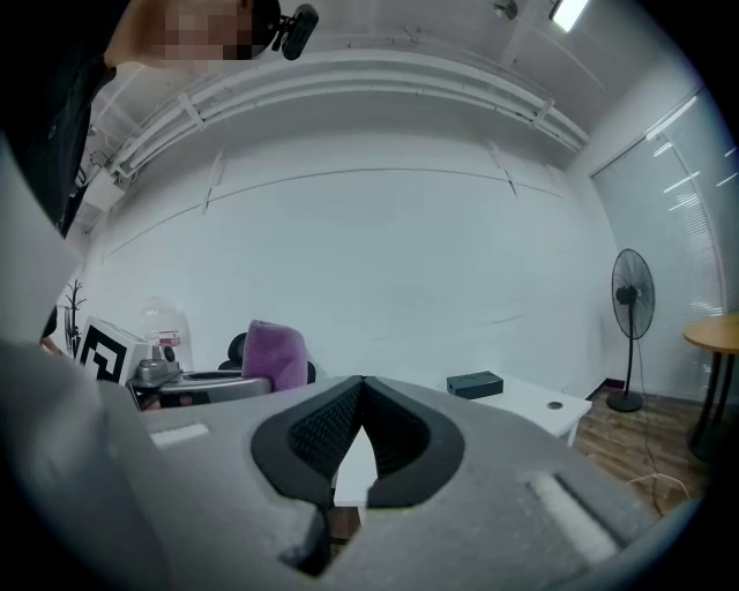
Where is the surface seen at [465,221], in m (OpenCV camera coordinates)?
(0.639, -0.474, 1.001)

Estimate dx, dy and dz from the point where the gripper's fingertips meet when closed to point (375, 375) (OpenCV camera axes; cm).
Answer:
(4.8, 37.5, 75.1)

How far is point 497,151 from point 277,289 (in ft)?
7.129

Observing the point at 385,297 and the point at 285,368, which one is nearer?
the point at 285,368

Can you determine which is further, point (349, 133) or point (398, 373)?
point (349, 133)

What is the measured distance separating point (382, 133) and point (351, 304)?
138.1cm

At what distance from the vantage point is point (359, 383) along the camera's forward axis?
99mm

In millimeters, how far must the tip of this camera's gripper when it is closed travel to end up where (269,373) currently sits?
97

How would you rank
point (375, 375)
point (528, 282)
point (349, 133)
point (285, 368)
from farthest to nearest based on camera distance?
point (349, 133) → point (528, 282) → point (375, 375) → point (285, 368)

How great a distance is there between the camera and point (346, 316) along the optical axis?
0.904m

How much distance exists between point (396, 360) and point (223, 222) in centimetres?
145.4

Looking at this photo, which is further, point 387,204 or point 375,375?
point 387,204

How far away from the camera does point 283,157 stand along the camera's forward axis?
3.445ft

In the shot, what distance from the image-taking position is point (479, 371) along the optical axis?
0.865m

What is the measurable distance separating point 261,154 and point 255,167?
16.7 centimetres

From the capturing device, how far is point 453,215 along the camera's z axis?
3.295 feet

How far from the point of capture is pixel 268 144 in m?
1.078

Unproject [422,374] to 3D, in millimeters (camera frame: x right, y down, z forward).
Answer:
(290, 435, 863)

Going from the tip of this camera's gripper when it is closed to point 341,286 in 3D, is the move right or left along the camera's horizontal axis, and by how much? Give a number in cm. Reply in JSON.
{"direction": "left", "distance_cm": 13.6}

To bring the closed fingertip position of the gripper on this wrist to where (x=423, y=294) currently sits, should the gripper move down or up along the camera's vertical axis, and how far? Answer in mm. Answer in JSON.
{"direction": "up", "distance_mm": 46}

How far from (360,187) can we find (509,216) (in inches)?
43.51

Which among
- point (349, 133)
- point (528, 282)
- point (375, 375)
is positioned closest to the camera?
point (375, 375)

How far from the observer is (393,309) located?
0.912 metres

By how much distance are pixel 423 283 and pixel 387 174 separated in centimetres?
77.0

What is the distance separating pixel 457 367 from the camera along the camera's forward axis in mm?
869

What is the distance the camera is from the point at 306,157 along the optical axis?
3.441ft

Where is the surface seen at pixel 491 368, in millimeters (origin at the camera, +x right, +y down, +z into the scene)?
(736, 449, 866)
